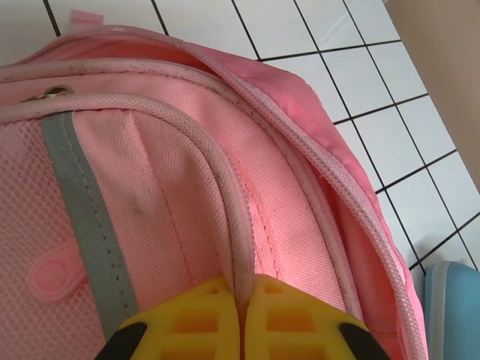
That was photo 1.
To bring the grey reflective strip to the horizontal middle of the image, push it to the right.
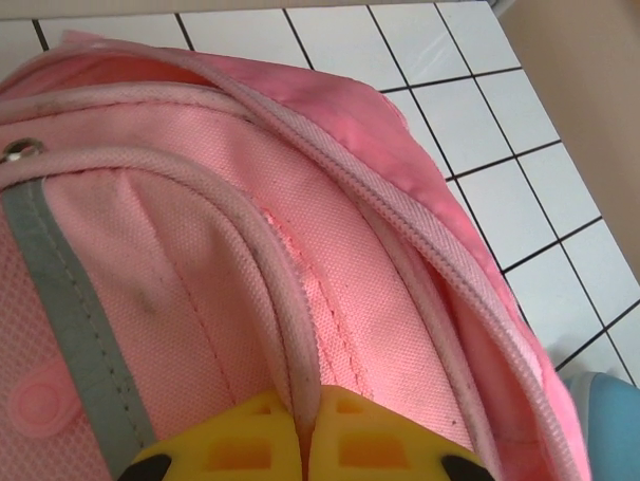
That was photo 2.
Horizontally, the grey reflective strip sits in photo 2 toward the left.
